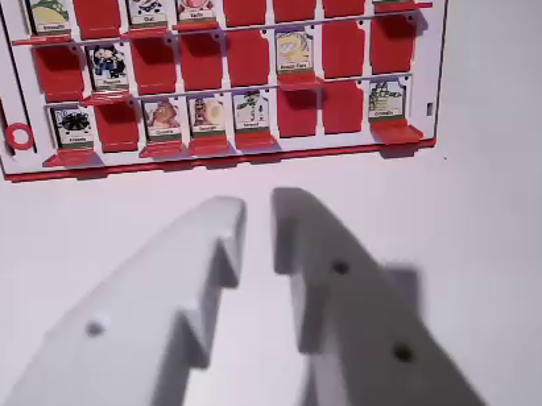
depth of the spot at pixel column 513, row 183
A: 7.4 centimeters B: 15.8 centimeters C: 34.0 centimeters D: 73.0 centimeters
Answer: C
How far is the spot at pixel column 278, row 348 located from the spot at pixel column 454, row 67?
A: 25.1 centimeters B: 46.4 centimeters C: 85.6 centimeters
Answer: A
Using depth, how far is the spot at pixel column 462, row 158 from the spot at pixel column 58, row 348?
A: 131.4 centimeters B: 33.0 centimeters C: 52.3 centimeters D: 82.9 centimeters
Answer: B
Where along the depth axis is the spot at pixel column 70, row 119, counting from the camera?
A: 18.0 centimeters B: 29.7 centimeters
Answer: B
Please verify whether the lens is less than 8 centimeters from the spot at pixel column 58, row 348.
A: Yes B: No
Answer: A
